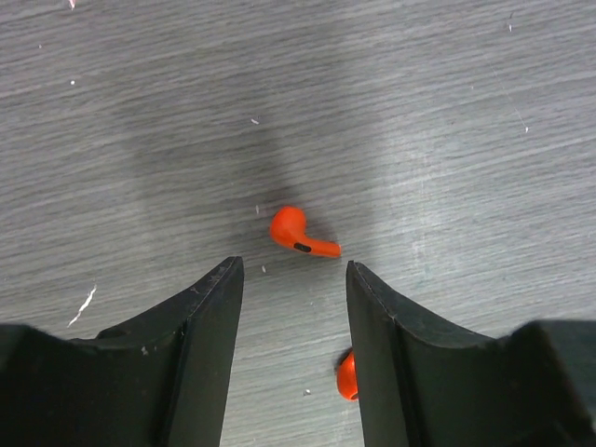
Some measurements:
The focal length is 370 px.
> Would pixel [349, 273] be more than 0.06m from the camera in this shot?
Yes.
> How far back from the lens is pixel [543, 199]? Report lengths in metres. Round it.
~0.16m.
> Give me the range from the camera to pixel [106, 317]. Report lengths in metres. Round it.
~0.16m.
> Which lies at the greater depth: pixel [389, 149] or pixel [322, 338]?
Pixel [322, 338].
> Pixel [143, 223] is how far from the camera? Report lengths in metres. Round it.
~0.15m.
> For this image, determine the depth of pixel [29, 223]. Report lengths in metres. Round it.
~0.15m.
> Checking: how far is pixel [389, 149] from pixel [143, 223]? Report lengths in metres. Round it.
~0.11m.
